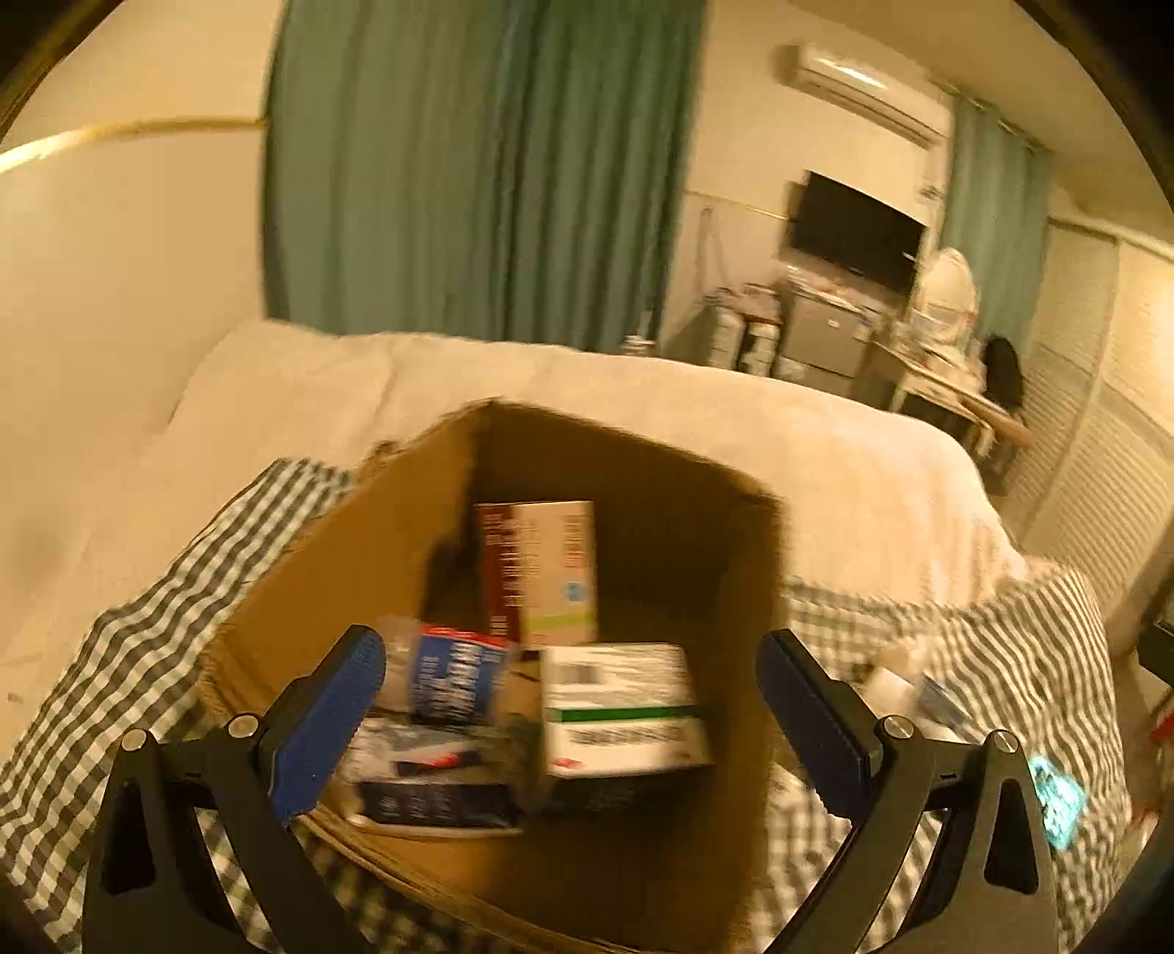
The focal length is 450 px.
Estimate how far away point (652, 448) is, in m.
0.283
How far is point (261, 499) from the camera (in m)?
0.330
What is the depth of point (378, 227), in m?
1.046
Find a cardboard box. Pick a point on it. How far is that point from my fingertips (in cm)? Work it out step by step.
Where the fingertips would meet: at (568, 620), depth: about 13.1 cm
Cardboard box: at (536, 548), depth: about 29.5 cm
Forward = object depth - fingertip depth = 29.5 - 13.1 = 16.4 cm
Right of the fingertips: about -2.2 cm
Down from the fingertips: about -0.4 cm
Straight-line distance = sqrt(forward^2 + right^2 + down^2) = sqrt(16.4^2 + (-2.2)^2 + (-0.4)^2) = 16.6 cm
